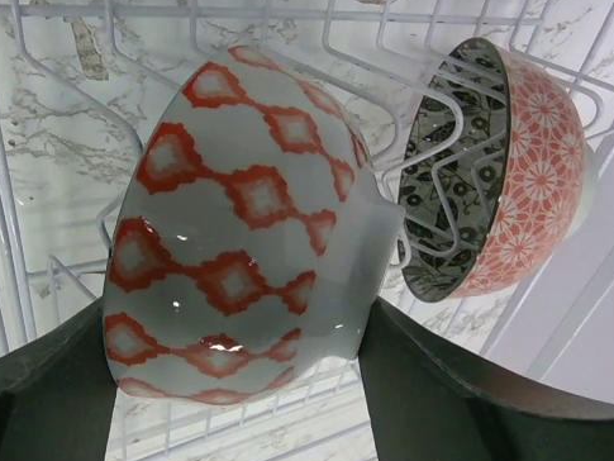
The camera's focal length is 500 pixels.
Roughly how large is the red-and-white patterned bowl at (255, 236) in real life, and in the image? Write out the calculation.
Actual size ≈ 9.3 cm
Edge pixels: (196, 401), (309, 80)
Size in the image = √((309 - 196)² + (401 - 80)²) = 340 px
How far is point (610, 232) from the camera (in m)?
0.413
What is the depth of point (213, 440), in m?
0.417
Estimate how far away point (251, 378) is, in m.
0.128
